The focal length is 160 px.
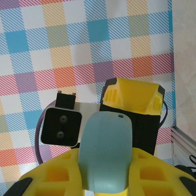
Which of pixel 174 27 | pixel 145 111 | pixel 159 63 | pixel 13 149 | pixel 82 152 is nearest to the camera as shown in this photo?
pixel 82 152

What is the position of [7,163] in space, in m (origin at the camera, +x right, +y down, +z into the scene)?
(-0.452, 0.329, 0.803)

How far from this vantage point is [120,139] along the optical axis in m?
0.079

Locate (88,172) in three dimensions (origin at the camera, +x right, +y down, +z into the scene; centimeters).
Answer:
(-0.4, 3.1, 6.6)

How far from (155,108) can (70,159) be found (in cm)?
7.9

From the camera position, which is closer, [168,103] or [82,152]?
[82,152]

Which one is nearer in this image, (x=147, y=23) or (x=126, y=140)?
(x=126, y=140)

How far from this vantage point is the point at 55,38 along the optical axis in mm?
688

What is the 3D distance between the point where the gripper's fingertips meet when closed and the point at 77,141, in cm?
9.7

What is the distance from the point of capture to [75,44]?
2.275 ft

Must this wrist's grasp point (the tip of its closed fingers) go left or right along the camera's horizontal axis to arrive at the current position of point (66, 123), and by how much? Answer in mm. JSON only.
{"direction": "left", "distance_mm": 39}

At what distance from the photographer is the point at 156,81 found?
0.728 m

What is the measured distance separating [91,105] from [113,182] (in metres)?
0.136

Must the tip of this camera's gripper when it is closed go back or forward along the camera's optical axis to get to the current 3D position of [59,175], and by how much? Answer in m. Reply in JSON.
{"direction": "back", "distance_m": 0.023}

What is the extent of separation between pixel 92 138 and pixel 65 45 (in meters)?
0.675

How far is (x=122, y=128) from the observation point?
8.2 cm

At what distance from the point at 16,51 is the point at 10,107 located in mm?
257

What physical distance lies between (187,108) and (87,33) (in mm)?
506

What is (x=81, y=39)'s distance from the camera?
69.0cm

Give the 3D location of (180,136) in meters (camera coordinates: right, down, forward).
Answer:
(0.357, 0.165, 0.679)

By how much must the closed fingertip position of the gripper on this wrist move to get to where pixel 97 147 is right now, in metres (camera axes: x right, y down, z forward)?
(-0.004, -0.012, -0.016)

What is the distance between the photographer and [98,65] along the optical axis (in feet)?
2.334

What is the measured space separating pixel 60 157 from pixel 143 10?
74.2cm

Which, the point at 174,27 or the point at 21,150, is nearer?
the point at 174,27

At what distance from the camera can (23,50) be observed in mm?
696

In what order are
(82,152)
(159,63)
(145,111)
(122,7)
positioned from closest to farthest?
(82,152) < (145,111) < (122,7) < (159,63)

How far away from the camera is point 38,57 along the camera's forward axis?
0.703m
